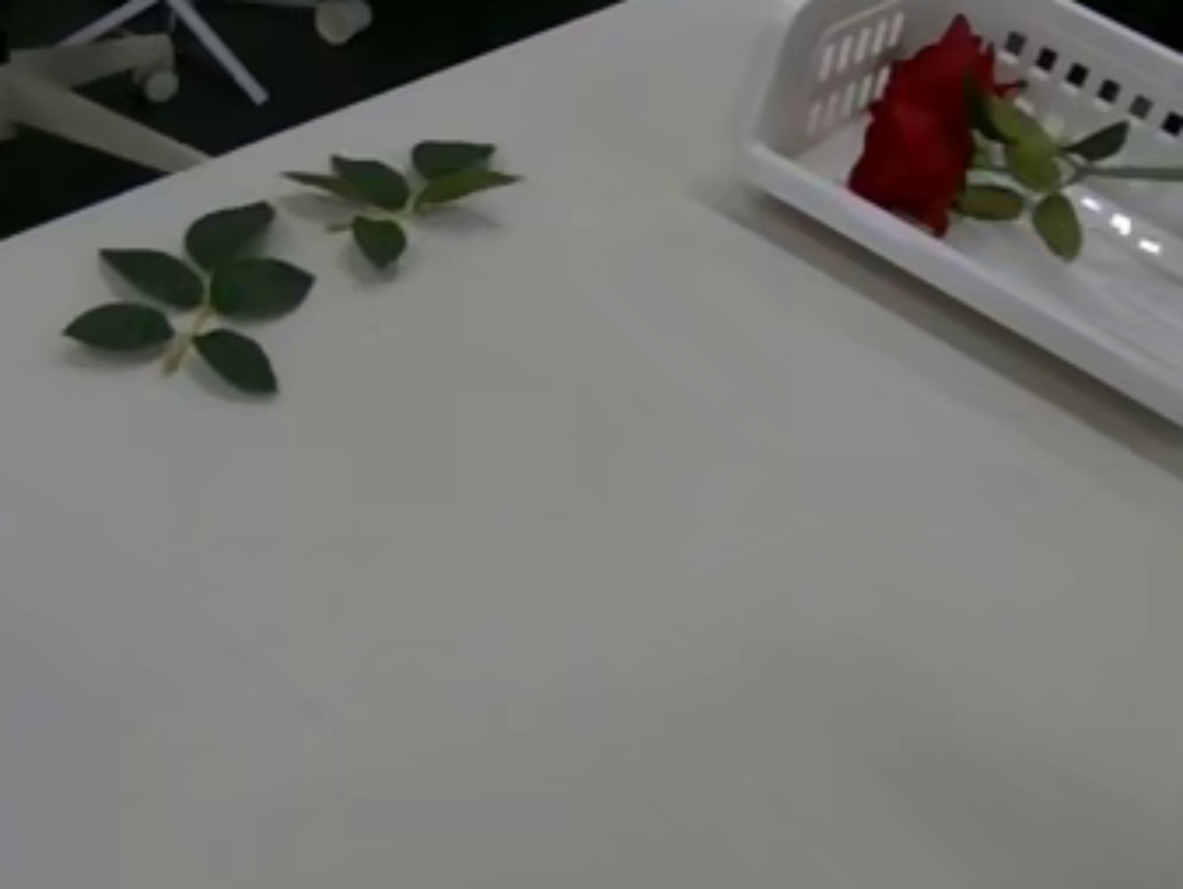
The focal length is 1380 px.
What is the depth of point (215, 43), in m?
2.180
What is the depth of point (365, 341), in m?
0.658
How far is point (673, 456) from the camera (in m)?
0.655
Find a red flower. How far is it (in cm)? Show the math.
Location: (929, 120)
Edges: (876, 102), (972, 135)
Size in pixels = √((972 - 876)² + (135 - 102)²) = 102 px
Physical size ≈ 6.3 cm
Depth = focal length × physical size / size in pixels = 1380 × 6.3 / 102 = 85.2 cm
